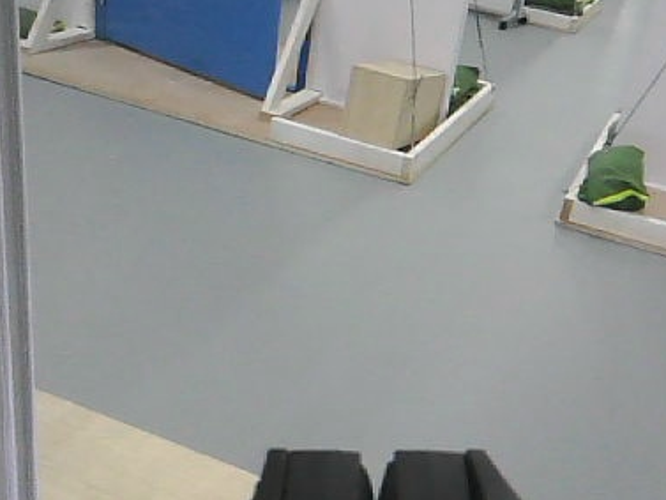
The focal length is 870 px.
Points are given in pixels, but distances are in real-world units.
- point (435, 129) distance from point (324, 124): 0.40 m.
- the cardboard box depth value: 2.82 m.
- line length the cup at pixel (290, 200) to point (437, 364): No cup in view.
